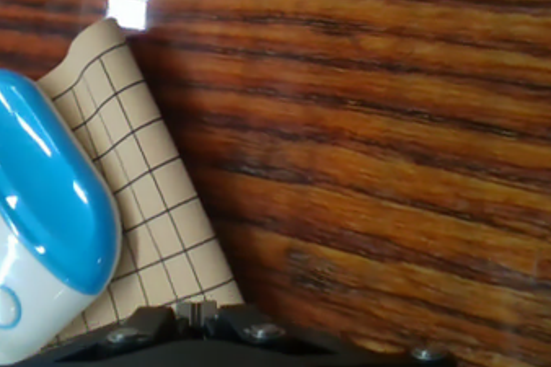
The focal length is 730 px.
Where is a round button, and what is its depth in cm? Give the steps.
Location: (4, 307)
Edges: (1, 284), (1, 328)
Span in the image = 328 - 284 = 44 px
Actual span: about 2.6 cm
Distance = focal length * actual span / span in the image = 730 * 2.6 / 44 = 43.1 cm
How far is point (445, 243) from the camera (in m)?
0.34
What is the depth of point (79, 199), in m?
0.41
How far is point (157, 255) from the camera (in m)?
0.40
